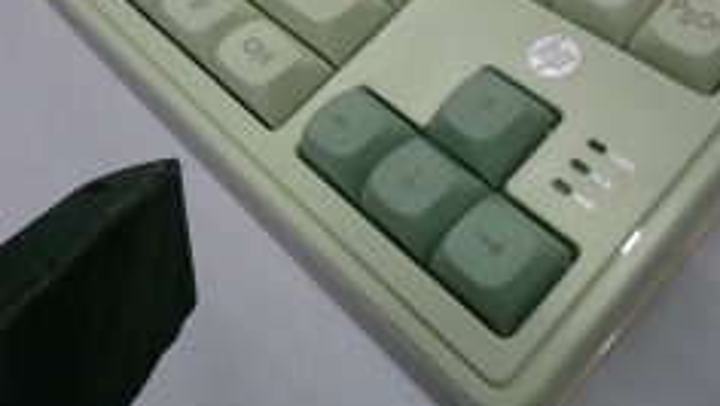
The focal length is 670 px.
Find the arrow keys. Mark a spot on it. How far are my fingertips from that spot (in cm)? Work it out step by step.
Where the fingertips would meet: at (502, 172), depth ≈ 11.2 cm
Arrow keys: at (431, 172), depth ≈ 11.8 cm
Ahead = object depth − fingertip depth = 11.8 − 11.2 = 0.6 cm
Right of the fingertips ≈ -1.2 cm
Down from the fingertips ≈ 0.0 cm
Total distance = √(ahead² + right² + down²) = √(0.6² + (-1.2)² + 0.0²) = 1.3 cm
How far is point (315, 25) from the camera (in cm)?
14.1
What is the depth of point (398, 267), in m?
0.117
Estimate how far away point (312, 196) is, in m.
0.127
